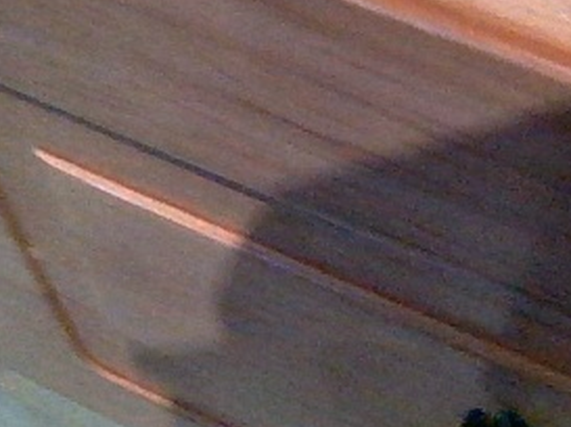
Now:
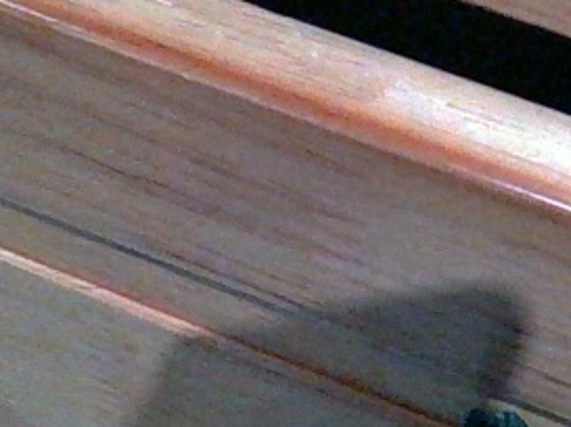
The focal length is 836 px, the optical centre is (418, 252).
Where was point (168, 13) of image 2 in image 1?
moved
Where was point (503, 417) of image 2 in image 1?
on the gripper
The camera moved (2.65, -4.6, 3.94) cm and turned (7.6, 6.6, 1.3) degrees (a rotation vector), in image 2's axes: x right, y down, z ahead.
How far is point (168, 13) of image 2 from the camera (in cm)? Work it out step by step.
In image 1: it moved, so can't triangulate
Estimated depth: about 8.6 cm
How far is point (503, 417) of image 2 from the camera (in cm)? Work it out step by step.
In image 1: it moves with the camera, so can't triangulate
Estimated depth: about 9.1 cm
